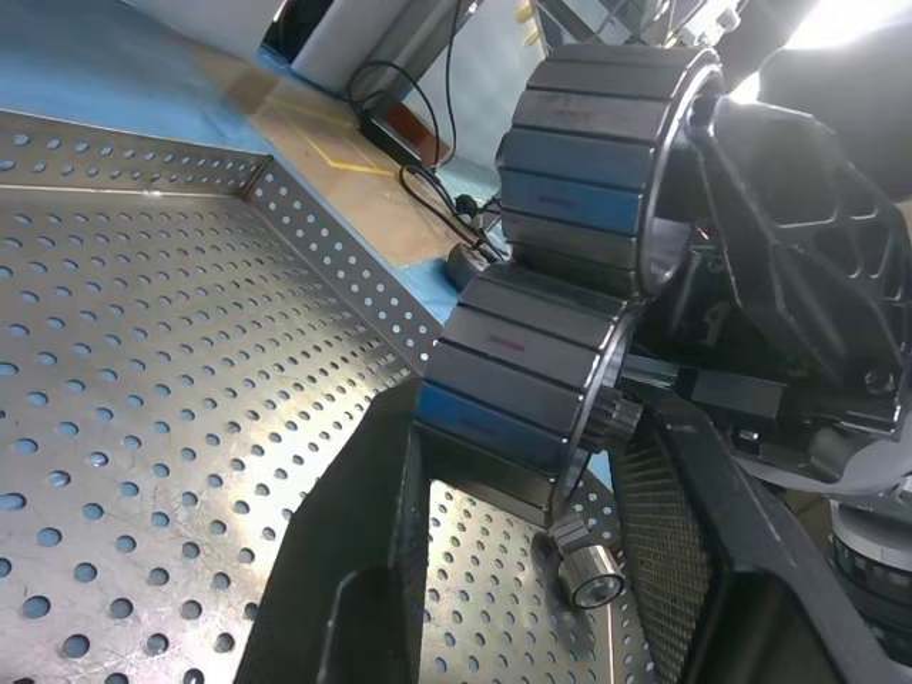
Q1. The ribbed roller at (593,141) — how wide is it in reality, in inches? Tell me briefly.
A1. In reality, the ribbed roller at (593,141) is 1.1 inches wide.

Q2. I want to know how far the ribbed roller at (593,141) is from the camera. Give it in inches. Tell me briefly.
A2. From the viewpoint of this photo, the ribbed roller at (593,141) is 3.2 inches away.

